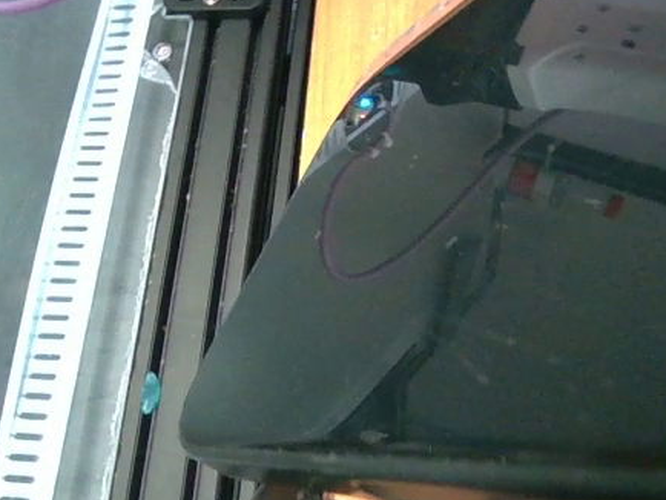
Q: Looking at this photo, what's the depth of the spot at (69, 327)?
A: 13.9 inches.
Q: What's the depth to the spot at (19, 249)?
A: 14.7 inches.
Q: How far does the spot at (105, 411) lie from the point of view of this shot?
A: 13.1 inches.
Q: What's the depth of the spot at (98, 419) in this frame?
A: 13.1 inches.
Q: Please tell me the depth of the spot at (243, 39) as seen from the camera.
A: 15.8 inches.
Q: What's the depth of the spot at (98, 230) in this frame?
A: 14.6 inches.
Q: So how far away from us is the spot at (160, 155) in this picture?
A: 15.0 inches.
